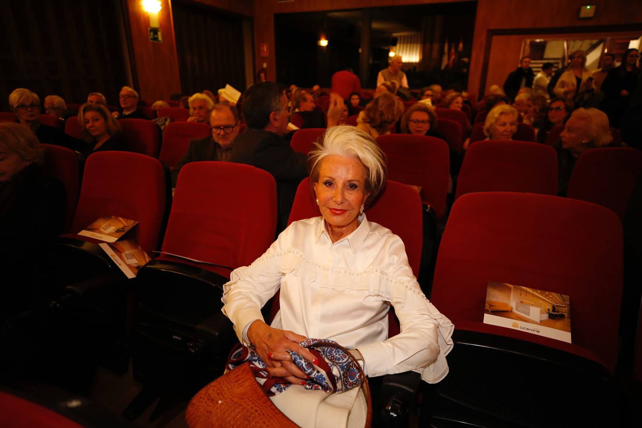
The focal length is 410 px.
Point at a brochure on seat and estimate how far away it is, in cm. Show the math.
Position in the image: (528, 310)
Edge pixels: (486, 298), (570, 321)
Size in pixels = sqrt((570 - 486)**2 + (321 - 298)**2) = 87 px
Physical size ~ 20.0 cm
Depth = focal length * physical size / size in pixels = 410 * 20.0 / 87 = 94.3 cm
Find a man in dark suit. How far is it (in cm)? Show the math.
Position in the image: (269, 143)
Edge pixels: (255, 84), (286, 224)
Size in pixels = sqrt((286 - 255)**2 + (224 - 84)**2) = 143 px
Physical size ~ 53.8 cm
Depth = focal length * physical size / size in pixels = 410 * 53.8 / 143 = 154.3 cm
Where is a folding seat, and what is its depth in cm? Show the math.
Position in the image: (194, 286)
Edge pixels: (152, 418), (238, 163)
Size in pixels = sqrt((238 - 152)**2 + (418 - 163)**2) = 269 px
Physical size ~ 79.1 cm
Depth = focal length * physical size / size in pixels = 410 * 79.1 / 269 = 120.6 cm
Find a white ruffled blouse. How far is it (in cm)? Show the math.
Position in the image: (345, 297)
Edge pixels: (238, 268), (451, 339)
Size in pixels = sqrt((451 - 238)**2 + (339 - 268)**2) = 225 px
Physical size ~ 52.9 cm
Depth = focal length * physical size / size in pixels = 410 * 52.9 / 225 = 96.4 cm
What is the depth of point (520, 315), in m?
0.936
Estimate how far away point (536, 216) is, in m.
1.004
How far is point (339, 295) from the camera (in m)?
0.965
